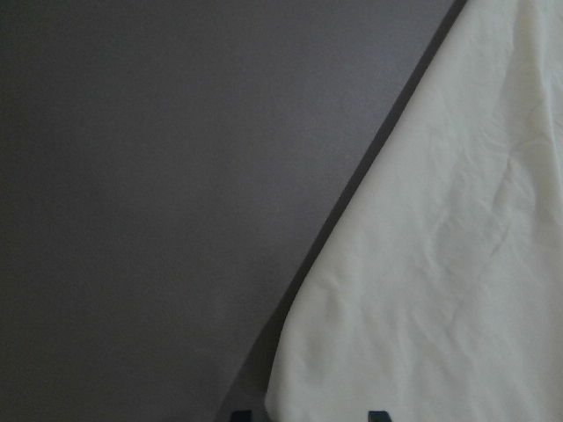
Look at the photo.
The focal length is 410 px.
[request] Which has the larger depth value, the spot at pixel (257, 335) or the spot at pixel (512, 81)? Reply in plain English.
[reply] That's the spot at pixel (512, 81).
[request] closest to cam between the spot at pixel (529, 144) and the spot at pixel (202, 24)? Reply in plain English.
[reply] The spot at pixel (202, 24) is nearer the lens.
[request] Where along the depth axis is the spot at pixel (231, 183), counting from the camera? Reply in plain English.
[reply] Roughly 17.3 cm from the viewpoint.
[request] distance camera the spot at pixel (408, 365)
Reply in plain English.
[reply] The spot at pixel (408, 365) sits about 19.1 cm away.
[request] depth of the spot at pixel (281, 265)
Reply in plain English.
[reply] Roughly 18.2 cm from the viewpoint.
